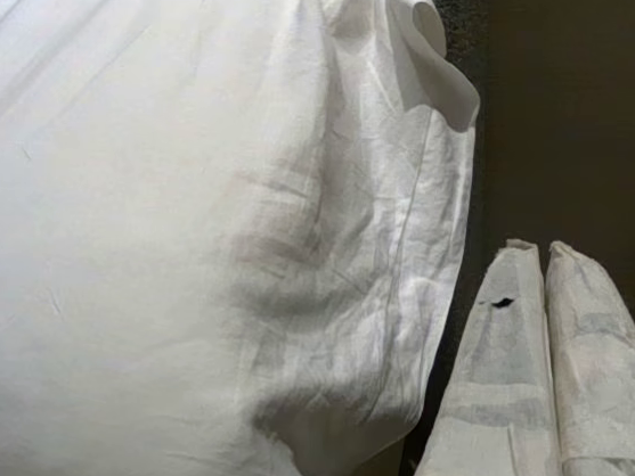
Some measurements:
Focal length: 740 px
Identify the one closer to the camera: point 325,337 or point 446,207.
Point 325,337
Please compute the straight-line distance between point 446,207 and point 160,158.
Around 158 mm
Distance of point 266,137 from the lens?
Around 397 mm
